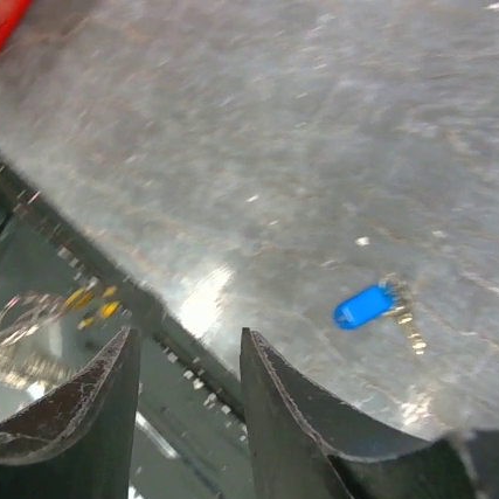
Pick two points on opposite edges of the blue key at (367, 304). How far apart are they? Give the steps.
True span ≈ 4.9 cm
Endpoints: (335, 322), (391, 292)
Apparent span = √((391 - 335)² + (322 - 292)²) = 64 px
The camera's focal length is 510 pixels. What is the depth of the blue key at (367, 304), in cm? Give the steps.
Distance = focal length × true span / apparent span = 510 × 4.9 / 64 = 39.0 cm
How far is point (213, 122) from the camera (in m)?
0.454
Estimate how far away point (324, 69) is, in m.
0.422
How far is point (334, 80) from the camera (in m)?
0.418
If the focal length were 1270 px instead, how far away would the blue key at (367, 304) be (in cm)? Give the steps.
Distance = focal length × true span / apparent span = 1270 × 4.9 / 64 = 97.2 cm
